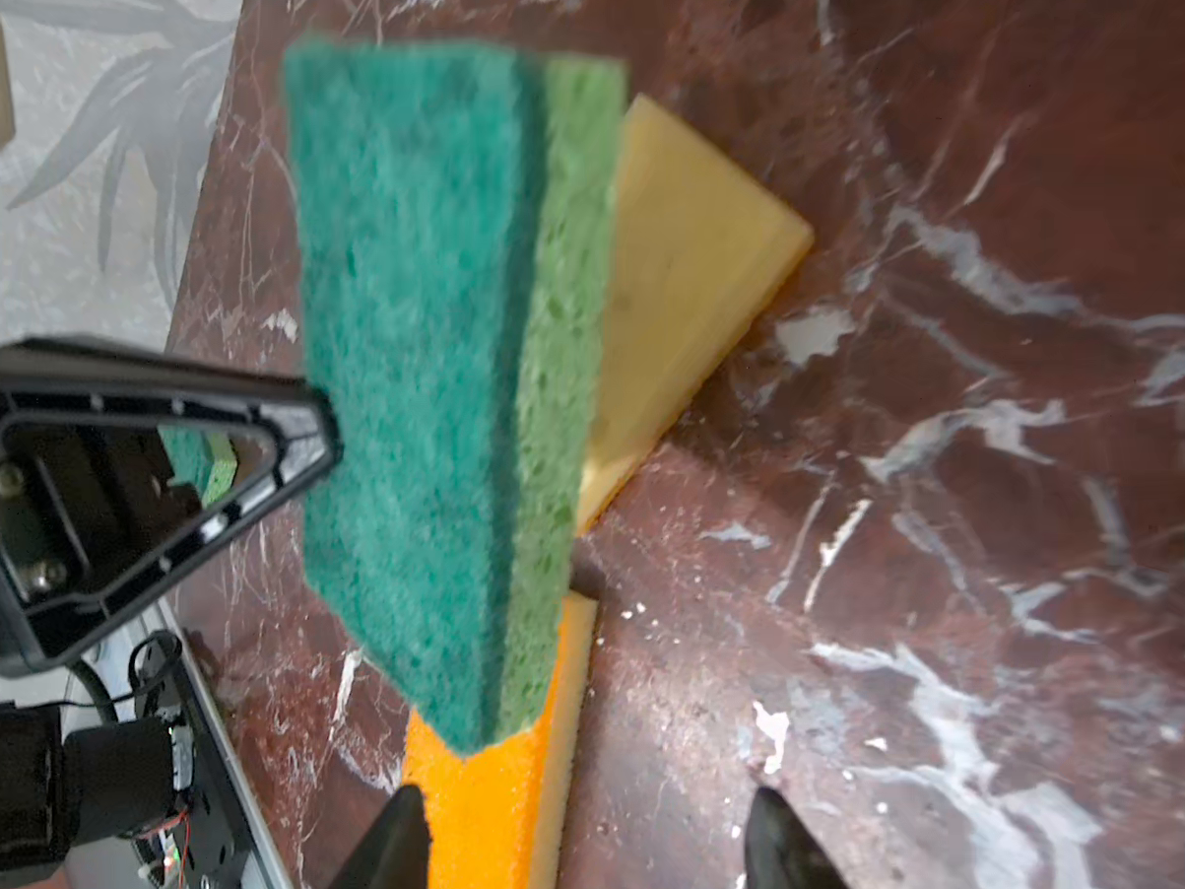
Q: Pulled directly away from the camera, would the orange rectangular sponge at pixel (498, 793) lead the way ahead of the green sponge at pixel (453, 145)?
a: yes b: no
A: a
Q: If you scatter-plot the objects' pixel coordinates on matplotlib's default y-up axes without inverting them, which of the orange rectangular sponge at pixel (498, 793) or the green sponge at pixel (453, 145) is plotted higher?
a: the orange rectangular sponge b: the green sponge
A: a
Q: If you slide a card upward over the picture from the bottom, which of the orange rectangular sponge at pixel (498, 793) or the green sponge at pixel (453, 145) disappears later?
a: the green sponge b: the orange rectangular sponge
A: a
